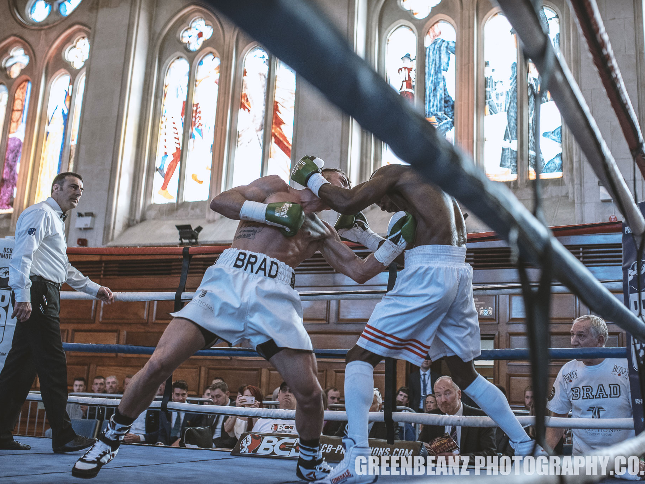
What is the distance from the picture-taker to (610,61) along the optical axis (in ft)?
4.25

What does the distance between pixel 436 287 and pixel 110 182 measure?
794 centimetres

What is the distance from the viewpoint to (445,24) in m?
8.64

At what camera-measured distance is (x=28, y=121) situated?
1025cm

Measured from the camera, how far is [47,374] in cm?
266

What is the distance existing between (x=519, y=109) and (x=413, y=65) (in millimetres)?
1655

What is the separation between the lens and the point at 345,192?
2064mm

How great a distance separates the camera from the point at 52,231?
9.30 ft

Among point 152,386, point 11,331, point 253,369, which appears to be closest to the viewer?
point 152,386

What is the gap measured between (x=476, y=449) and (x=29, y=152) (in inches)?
363

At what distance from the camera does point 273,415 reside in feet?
7.90

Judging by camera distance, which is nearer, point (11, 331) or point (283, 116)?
point (11, 331)

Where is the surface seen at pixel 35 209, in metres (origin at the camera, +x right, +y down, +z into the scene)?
(-1.34, -0.15, 2.78)

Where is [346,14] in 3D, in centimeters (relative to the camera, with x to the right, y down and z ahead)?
(34, -324, 856)

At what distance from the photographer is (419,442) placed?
244cm

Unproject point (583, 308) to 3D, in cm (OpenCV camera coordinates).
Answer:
(281, 71, 652)

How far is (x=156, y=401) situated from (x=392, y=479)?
1.24 metres

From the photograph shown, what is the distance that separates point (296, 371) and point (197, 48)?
877cm

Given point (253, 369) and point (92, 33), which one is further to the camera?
point (92, 33)

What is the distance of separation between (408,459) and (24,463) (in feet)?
4.63

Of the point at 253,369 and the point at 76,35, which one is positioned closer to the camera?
the point at 253,369

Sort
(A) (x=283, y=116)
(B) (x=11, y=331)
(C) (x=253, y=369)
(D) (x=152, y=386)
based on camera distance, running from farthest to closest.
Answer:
(A) (x=283, y=116) > (C) (x=253, y=369) > (B) (x=11, y=331) > (D) (x=152, y=386)

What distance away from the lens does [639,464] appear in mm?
2136
